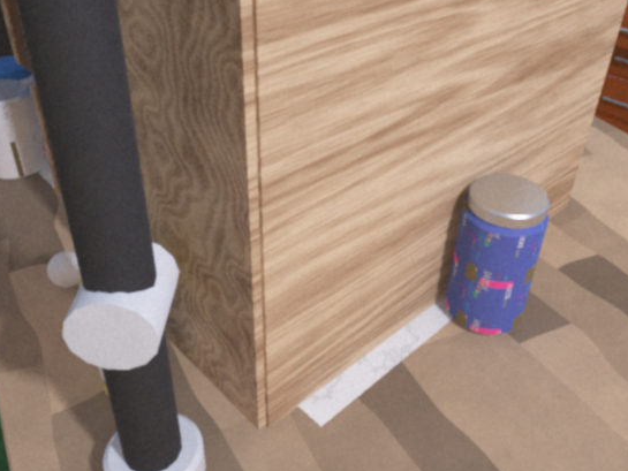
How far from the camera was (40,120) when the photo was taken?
29.41 inches

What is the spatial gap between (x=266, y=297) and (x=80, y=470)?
0.701ft

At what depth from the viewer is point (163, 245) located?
0.561 m

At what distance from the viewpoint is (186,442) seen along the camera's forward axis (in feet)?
1.698

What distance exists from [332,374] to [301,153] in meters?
0.254

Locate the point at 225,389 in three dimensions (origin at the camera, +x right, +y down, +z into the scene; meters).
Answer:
(-0.077, 0.135, 0.588)

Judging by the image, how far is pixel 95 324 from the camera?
389 mm

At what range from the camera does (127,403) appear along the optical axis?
44.7cm

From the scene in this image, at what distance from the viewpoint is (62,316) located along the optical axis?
670 millimetres

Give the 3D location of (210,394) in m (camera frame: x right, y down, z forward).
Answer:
(-0.092, 0.141, 0.597)

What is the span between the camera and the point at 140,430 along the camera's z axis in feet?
1.524

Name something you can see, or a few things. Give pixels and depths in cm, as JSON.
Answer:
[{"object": "bulb", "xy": [63, 270], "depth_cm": 67.9}, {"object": "jar", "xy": [497, 252], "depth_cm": 58.7}, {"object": "can", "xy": [6, 128], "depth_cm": 81.0}]

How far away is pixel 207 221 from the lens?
0.478 m
